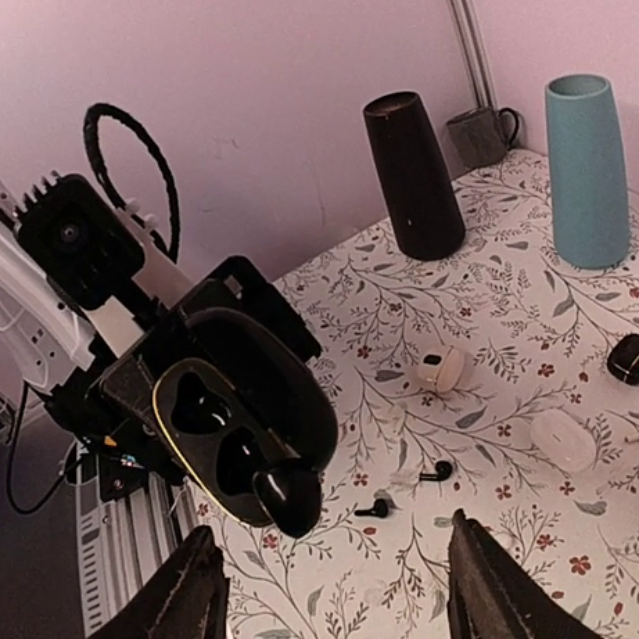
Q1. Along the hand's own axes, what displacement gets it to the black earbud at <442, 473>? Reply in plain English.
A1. The fingertips will meet the black earbud at <442, 473> after a gripper-frame move of 9.9 cm right, 21.1 cm down and 22.5 cm forward.

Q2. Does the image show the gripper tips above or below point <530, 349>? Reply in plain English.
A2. The gripper tips appear below point <530, 349> in the image.

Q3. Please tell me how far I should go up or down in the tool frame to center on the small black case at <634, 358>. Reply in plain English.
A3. In the end effector's frame, the vertical correction needed to align with the small black case at <634, 358> is 11.7 cm down.

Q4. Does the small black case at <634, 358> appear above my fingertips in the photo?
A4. Yes.

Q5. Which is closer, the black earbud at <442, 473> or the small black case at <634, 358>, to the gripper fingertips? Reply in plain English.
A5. Given the black earbud at <442, 473> and the small black case, the closer one to the gripper is the black earbud.

